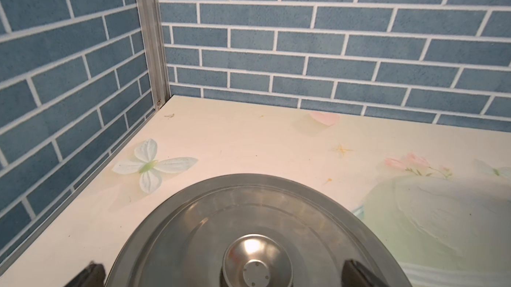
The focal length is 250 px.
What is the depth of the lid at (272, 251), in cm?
24.5
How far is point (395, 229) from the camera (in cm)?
26.7
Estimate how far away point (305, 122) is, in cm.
43.9
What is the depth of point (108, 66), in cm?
41.5
